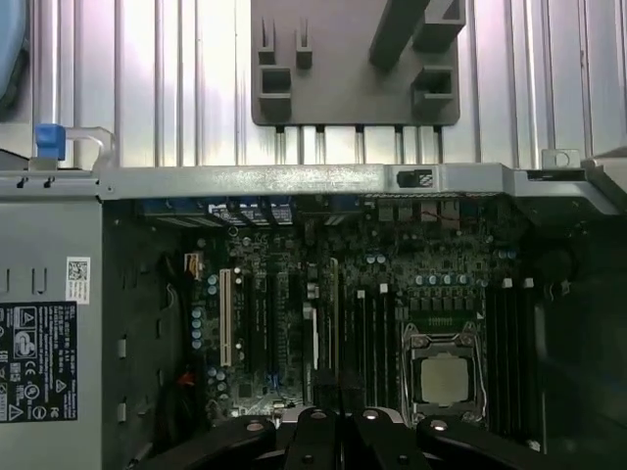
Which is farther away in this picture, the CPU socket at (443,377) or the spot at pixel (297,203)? the CPU socket at (443,377)
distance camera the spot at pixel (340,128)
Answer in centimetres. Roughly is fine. approx. 39 centimeters
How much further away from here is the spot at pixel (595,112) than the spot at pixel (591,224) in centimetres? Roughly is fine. approx. 11 centimeters
